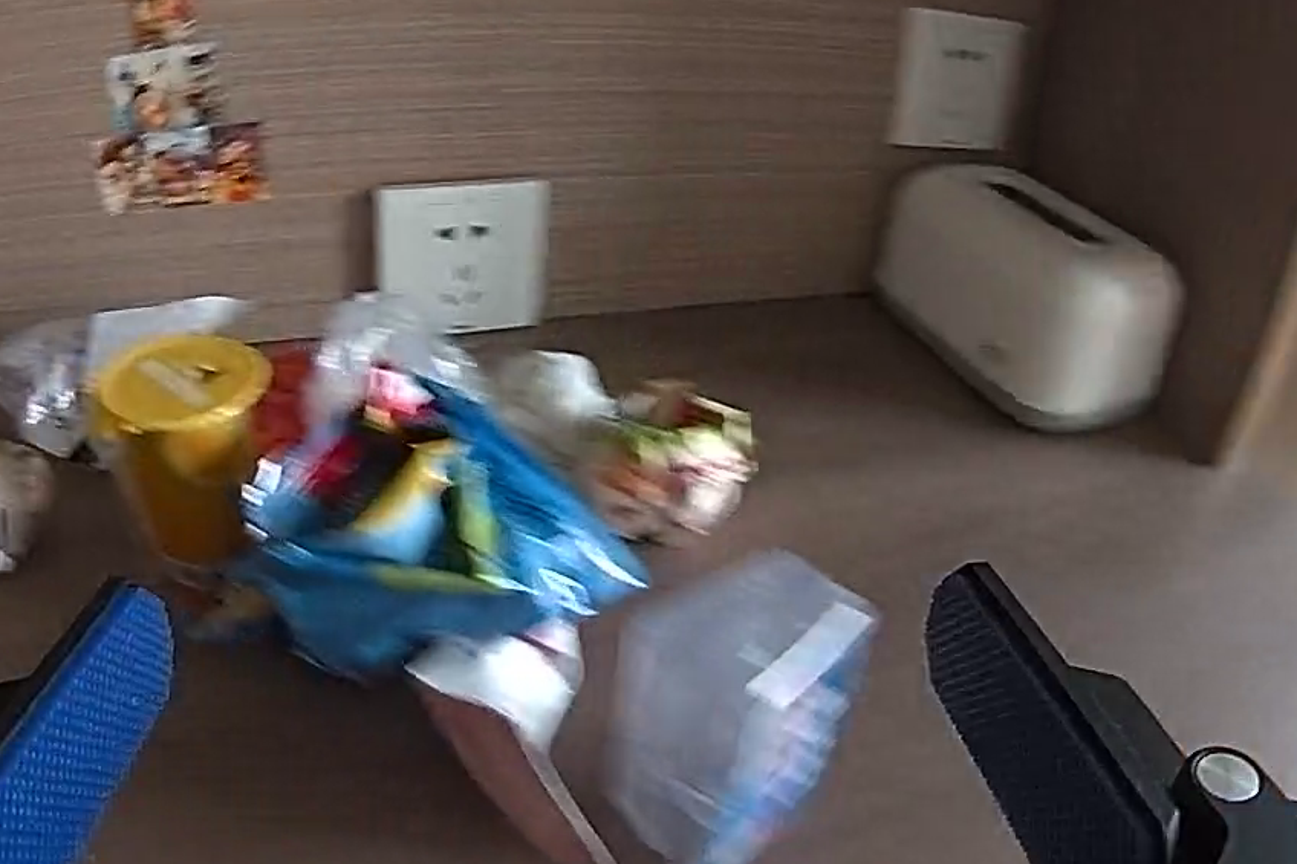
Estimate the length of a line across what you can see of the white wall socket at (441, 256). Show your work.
True size: about 9.3 cm
Endpoints: (371, 258), (547, 255)
Apparent size = sqrt((547 - 371)^2 + (258 - 255)^2) = 176 px
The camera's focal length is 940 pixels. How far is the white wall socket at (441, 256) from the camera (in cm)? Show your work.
Depth = focal length * true size / apparent size = 940 * 9.3 / 176 = 49.7 cm
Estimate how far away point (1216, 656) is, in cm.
30.1
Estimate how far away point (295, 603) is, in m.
0.27
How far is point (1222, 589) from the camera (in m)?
0.34
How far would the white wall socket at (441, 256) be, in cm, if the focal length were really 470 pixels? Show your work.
Depth = focal length * true size / apparent size = 470 * 9.3 / 176 = 24.8 cm
